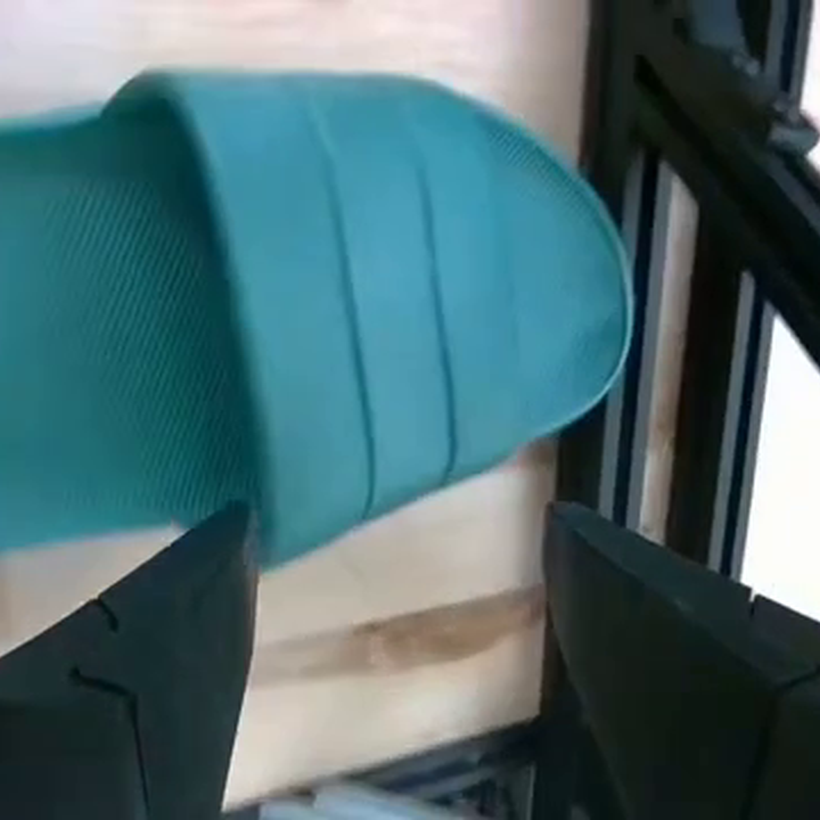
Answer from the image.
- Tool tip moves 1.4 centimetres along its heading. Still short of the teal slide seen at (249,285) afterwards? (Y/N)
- Y
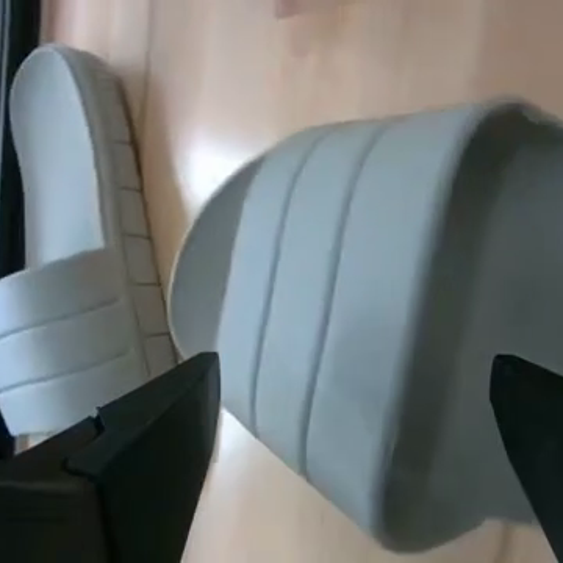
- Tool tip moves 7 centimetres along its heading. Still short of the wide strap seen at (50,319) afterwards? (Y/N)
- Y
